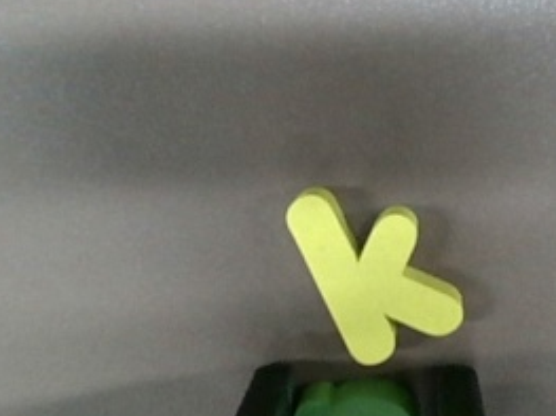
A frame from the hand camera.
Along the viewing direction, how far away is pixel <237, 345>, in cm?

About 16.1 cm.

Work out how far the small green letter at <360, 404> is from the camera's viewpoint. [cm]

Around 15.3 cm.

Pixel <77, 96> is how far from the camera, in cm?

Roughly 15.7 cm from the viewpoint.

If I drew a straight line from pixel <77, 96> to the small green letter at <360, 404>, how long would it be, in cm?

It's about 7.7 cm.

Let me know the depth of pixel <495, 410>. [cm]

About 15.5 cm from the camera.

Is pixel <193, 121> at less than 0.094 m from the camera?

No.

